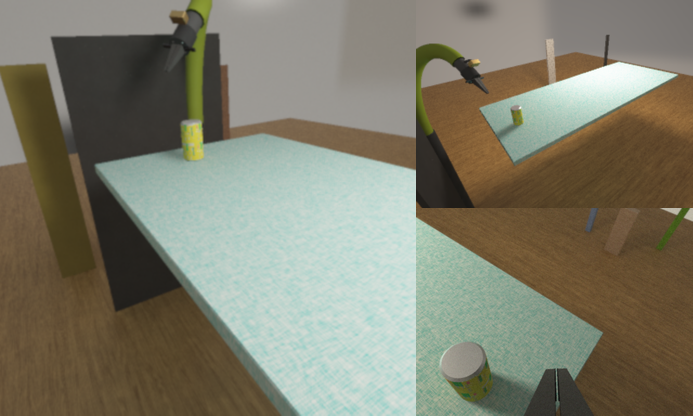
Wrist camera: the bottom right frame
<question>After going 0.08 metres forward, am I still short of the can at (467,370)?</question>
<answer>Yes.</answer>
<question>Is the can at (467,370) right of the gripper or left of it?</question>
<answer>left</answer>
